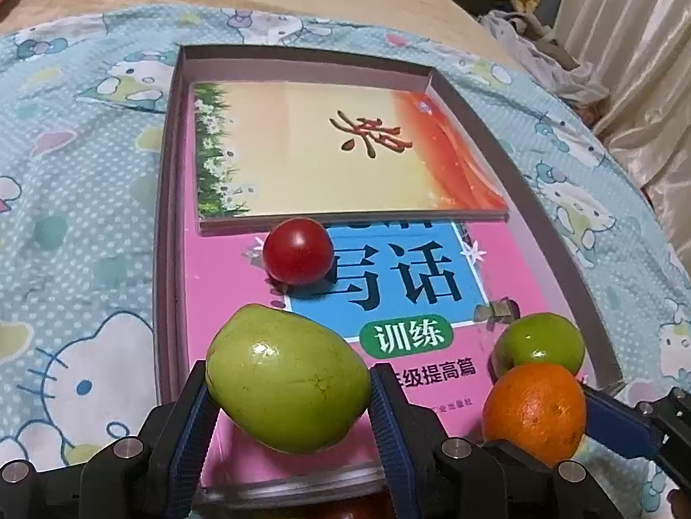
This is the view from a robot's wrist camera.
If you spun the picture half a turn, which of the large green fruit @ (288, 386) or the red tomato @ (297, 251) would sit lower in the frame?
the red tomato
If a photographer sorted just the large green fruit @ (288, 386) and the red tomato @ (297, 251) into near and far layers, would the red tomato @ (297, 251) go in the foreground or the background?
the background
Which fits the blank to make this false, farther from or closer to: 'the red tomato @ (297, 251) is ___ the camera than the large green fruit @ (288, 386)'?
closer to
For a loop over y counting down from height-1 in top-left-origin pixel coordinates, which is reached first, the red tomato @ (297, 251) or the large green fruit @ (288, 386)?
the large green fruit
